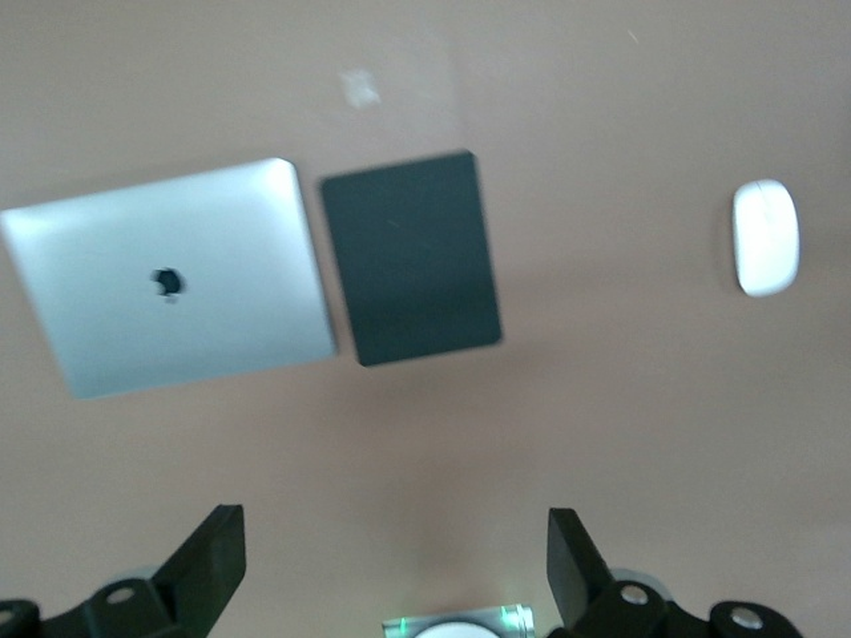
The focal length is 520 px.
> Compared to 4 centimeters, is the white mouse wider? Reply YES or NO.
YES.
> What's your best estimate of how long the white mouse is? Give it in cm. Tell me briefly.
Probably 12.1 centimeters.
